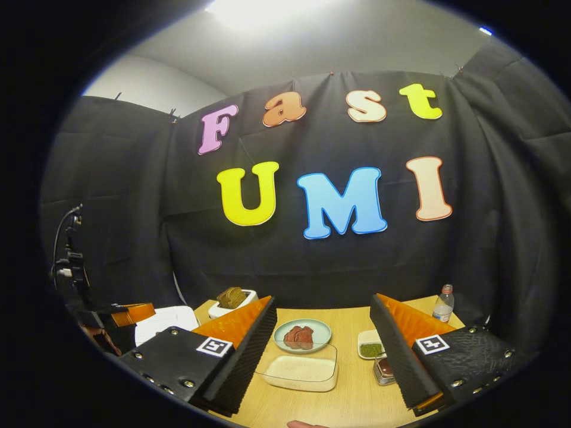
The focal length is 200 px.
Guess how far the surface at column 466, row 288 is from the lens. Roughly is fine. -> 49 centimeters.
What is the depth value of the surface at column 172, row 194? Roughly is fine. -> 94 centimeters.
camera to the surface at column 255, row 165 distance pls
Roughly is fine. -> 84 centimeters.
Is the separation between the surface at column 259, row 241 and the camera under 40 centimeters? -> No.
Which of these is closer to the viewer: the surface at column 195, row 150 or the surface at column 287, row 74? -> The surface at column 195, row 150.
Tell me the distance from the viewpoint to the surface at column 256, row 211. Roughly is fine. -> 83 centimeters.
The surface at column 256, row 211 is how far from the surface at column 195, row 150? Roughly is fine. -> 55 centimeters.
